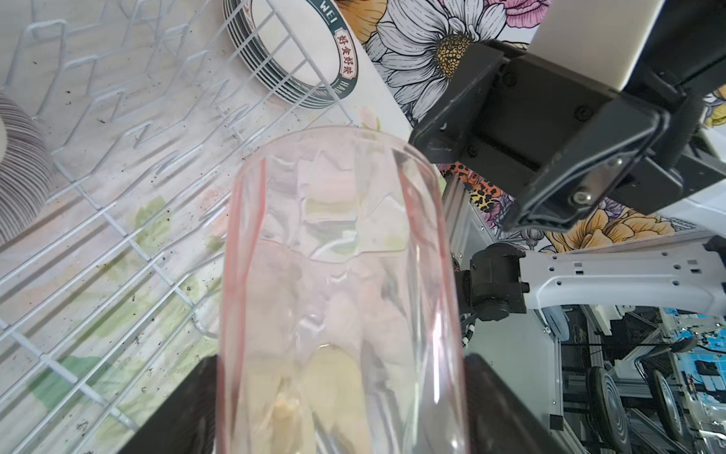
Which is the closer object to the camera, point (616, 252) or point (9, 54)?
point (9, 54)

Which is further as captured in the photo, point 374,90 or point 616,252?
point 374,90

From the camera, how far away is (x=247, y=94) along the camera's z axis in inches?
15.00

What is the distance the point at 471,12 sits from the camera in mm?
568

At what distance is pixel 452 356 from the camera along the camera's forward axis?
84 mm

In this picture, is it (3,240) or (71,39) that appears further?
(71,39)

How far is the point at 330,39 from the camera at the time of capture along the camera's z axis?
0.476 m

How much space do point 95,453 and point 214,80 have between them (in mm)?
330

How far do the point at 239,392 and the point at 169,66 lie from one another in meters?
0.357

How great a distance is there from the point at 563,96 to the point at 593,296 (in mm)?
368

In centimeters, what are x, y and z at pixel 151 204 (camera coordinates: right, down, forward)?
(-19.2, -1.9, 27.8)

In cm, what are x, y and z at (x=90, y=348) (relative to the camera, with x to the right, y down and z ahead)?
(-19.9, 8.2, 23.0)

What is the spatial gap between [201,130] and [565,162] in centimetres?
32.7

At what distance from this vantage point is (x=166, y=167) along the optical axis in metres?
0.292

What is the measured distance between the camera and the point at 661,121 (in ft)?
0.477

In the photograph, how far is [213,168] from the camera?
0.323 meters

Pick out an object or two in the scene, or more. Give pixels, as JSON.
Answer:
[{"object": "tumbler", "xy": [341, 288]}]

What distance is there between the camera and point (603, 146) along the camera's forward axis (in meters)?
0.139
